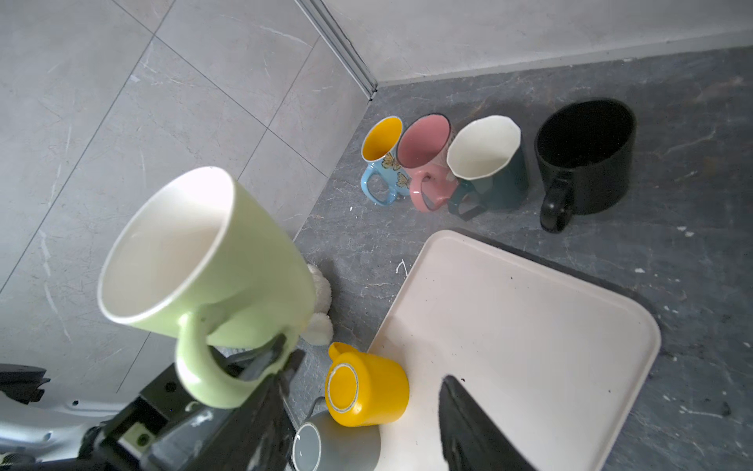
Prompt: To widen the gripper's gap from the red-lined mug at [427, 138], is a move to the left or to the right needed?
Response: left

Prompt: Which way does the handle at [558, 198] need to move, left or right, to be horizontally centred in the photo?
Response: left

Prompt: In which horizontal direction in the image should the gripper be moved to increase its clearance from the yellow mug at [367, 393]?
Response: left

